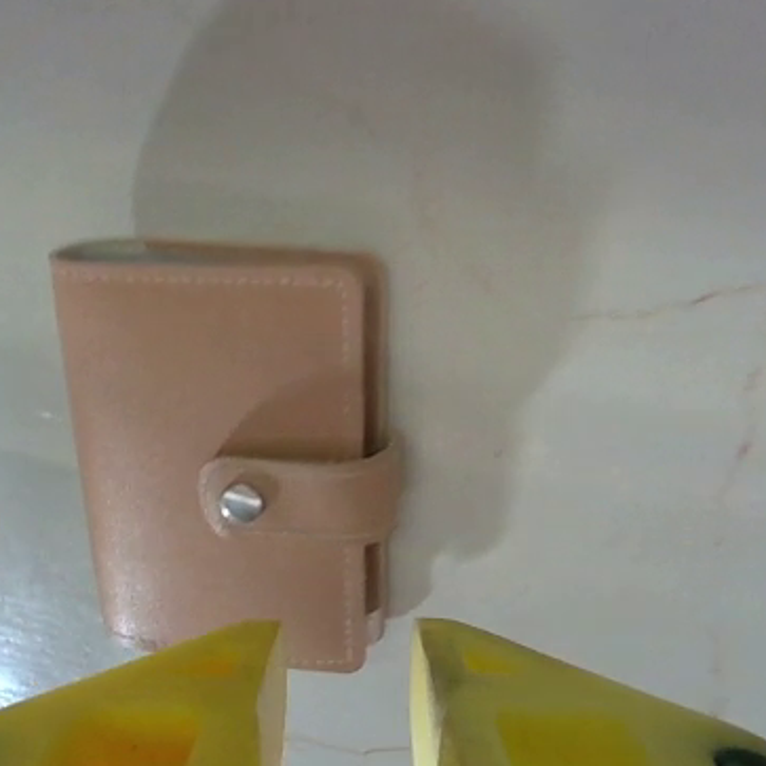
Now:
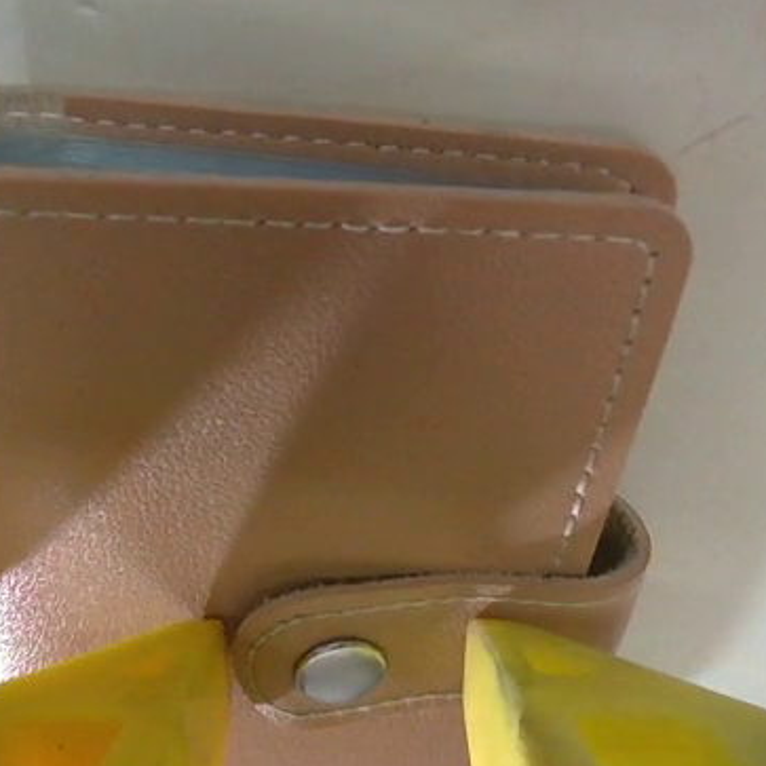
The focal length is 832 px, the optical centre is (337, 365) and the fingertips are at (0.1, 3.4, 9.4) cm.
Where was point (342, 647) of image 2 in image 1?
[240, 482]
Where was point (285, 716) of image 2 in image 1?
[216, 530]
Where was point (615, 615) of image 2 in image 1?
[387, 482]
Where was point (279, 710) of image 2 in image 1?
[213, 525]
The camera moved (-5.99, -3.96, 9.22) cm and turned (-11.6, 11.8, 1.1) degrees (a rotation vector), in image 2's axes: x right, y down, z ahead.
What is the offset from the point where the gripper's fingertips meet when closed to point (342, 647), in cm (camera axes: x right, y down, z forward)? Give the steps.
Match in image 1: (240, 482)
Lens distortion: small
With the camera's turn undone = (240, 482) rotated by (11.6, -11.8, -1.1) degrees = (61, 317)
Parallax in y = 317 - 647 = -330 px
Pixels from centre = 317 - 365 = -48 px
Depth = (focal length * move down - pixels from centre * move ahead) / parallax = (832 * (-3.96) - (-48) * 9.22) / (-330) = (-3294.72 - (-442.56)) / (-330) = -2852.16 / (-330) = 8.6 cm
Right of the camera = (x - centre x) * depth / focal length = (342 - 337) * 8.6 / 832 = 0.1 cm
Down from the camera = (y - centre y) * depth / focal length = (647 - 365) * 8.6 / 832 = 2.9 cm
Offset = (right, down, depth) - fingertips = (0.1, 2.9, 8.6) - (0.1, 3.4, 9.4) = (0.0, -0.5, -0.8) cm
Between the fingers? yes
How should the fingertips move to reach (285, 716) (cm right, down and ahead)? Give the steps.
Match in image 1: (216, 530)
Lens distortion: small
With the camera's turn undone = (216, 530) rotated by (11.6, -11.8, -1.1) degrees = (39, 367)
Parallax in y = 367 - 716 = -349 px
Pixels from centre = 367 - 365 = 2 px
Depth = (focal length * move down - pixels from centre * move ahead) / parallax = (832 * (-3.96) - 2 * 9.22) / (-349) = (-3294.72 - 18.44) / (-349) = -3313.16 / (-349) = 9.5 cm
Right of the camera = (x - centre x) * depth / focal length = (285 - 337) * 9.5 / 832 = -0.6 cm
Down from the camera = (y - centre y) * depth / focal length = (716 - 365) * 9.5 / 832 = 4.0 cm
Offset = (right, down, depth) - fingertips = (-0.6, 4.0, 9.5) - (0.1, 3.4, 9.4) = (-0.7, 0.6, 0.1) cm
Between the fingers? yes
